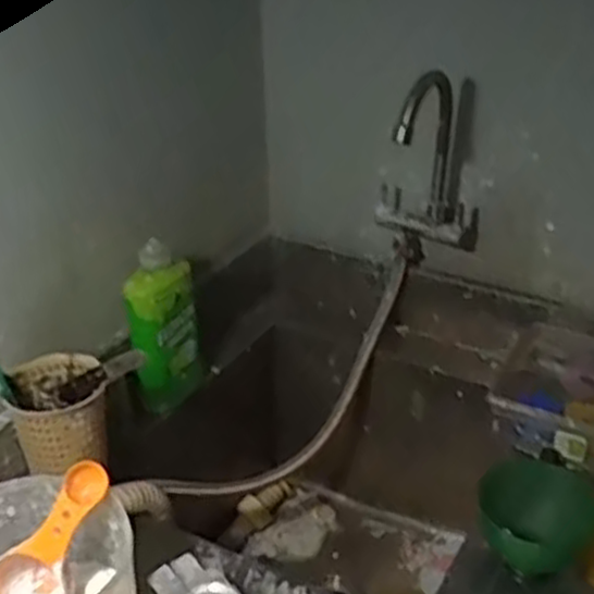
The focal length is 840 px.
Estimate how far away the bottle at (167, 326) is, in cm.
102.5
